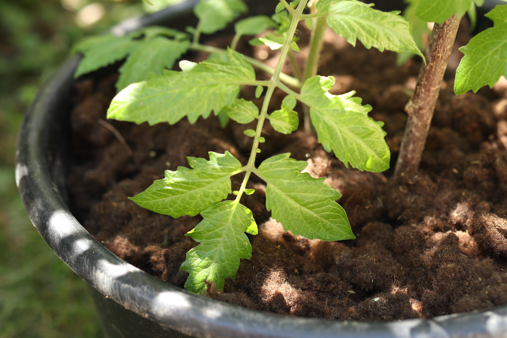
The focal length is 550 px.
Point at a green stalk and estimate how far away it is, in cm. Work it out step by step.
Location: (314, 62)
Edges: (304, 130), (319, 17)
Size in pixels = sqrt((319 - 304)**2 + (130 - 17)**2) = 114 px
Physical size ~ 7.2 cm
Distance = focal length * physical size / size in pixels = 550 * 7.2 / 114 = 34.7 cm
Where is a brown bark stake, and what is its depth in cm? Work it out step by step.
Location: (425, 96)
Edges: (402, 175), (453, 14)
Size in pixels = sqrt((453 - 402)**2 + (175 - 14)**2) = 169 px
Physical size ~ 9.5 cm
Distance = focal length * physical size / size in pixels = 550 * 9.5 / 169 = 30.9 cm
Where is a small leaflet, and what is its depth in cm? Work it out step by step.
Location: (183, 92)
Edges: (107, 114), (254, 72)
Size in pixels = sqrt((254 - 107)**2 + (114 - 72)**2) = 153 px
Physical size ~ 7.5 cm
Distance = focal length * physical size / size in pixels = 550 * 7.5 / 153 = 27.0 cm
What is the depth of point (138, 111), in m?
0.26
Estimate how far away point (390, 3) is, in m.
0.47
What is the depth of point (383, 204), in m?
0.34
